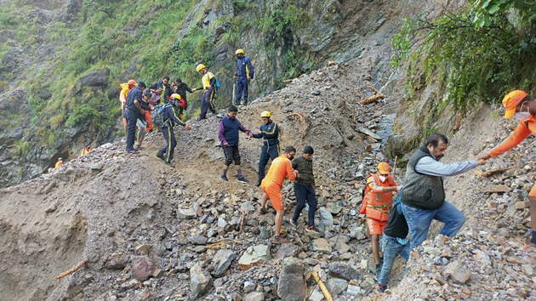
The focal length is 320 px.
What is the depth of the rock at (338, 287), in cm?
465.2
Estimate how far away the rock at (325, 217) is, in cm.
635.9
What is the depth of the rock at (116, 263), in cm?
561.7
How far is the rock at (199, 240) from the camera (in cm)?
594.1
